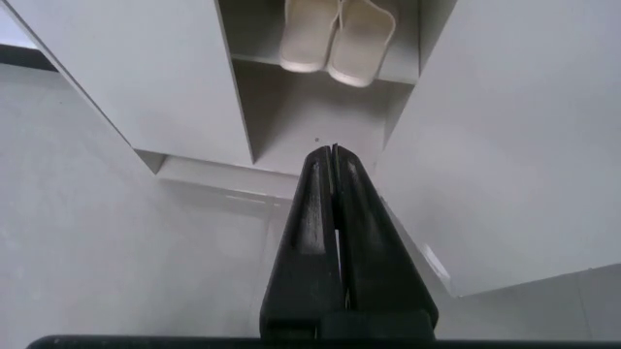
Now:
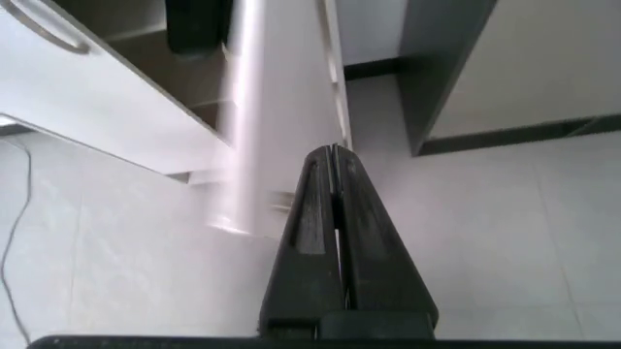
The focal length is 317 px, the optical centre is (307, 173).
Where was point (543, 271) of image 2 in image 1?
out of view
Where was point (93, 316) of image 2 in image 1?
out of view
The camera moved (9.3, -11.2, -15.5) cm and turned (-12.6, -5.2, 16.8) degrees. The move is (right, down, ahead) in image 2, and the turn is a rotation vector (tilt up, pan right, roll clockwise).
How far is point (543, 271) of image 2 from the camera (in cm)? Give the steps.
Same point in image 1: out of view, so can't triangulate
Estimated depth ≈ 87.6 cm
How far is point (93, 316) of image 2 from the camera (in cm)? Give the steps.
Same point in image 1: out of view, so can't triangulate
Estimated depth ≈ 110.9 cm
